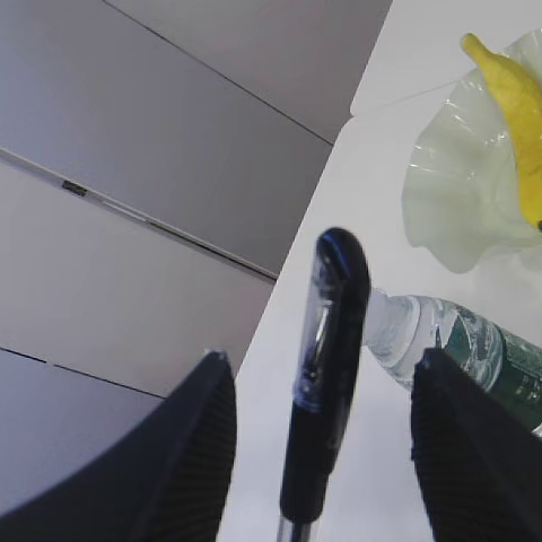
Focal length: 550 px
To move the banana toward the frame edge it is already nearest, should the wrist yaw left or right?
left
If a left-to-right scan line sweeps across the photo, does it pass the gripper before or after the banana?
before
